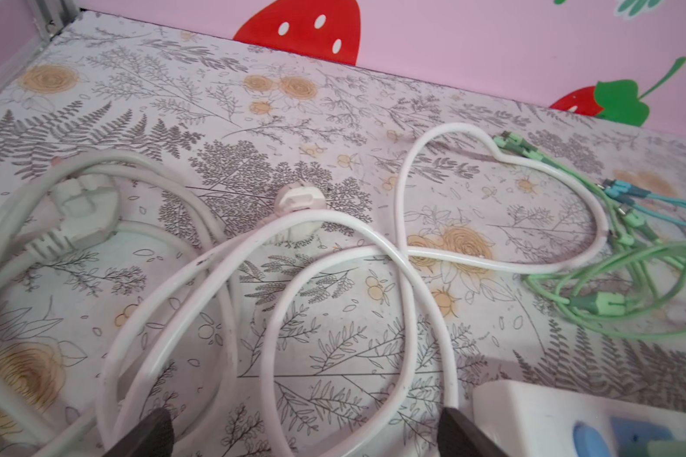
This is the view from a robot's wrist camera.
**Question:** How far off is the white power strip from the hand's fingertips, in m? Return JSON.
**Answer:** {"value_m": 0.11}

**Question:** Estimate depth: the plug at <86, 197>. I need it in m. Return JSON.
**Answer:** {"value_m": 0.17}

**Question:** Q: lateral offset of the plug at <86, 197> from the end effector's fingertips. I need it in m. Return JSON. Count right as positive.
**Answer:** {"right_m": -0.13}

